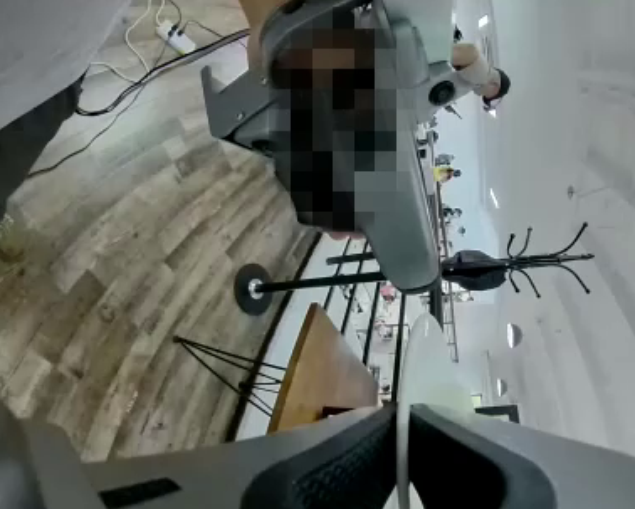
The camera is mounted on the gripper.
Between the spot at pixel (467, 343) and the spot at pixel (276, 313), the one that lies farther from the camera is the spot at pixel (467, 343).
From where the picture was taken, the spot at pixel (634, 325) is about 181 cm away.
The spot at pixel (622, 279) sits 207 cm from the camera.
Along the camera's viewing axis, the spot at pixel (518, 131) is 403 cm out.
Between the spot at pixel (528, 148) and the spot at pixel (276, 345), the distance is 575 cm.
Judging by eye, the spot at pixel (528, 148) is 387 cm from the camera.
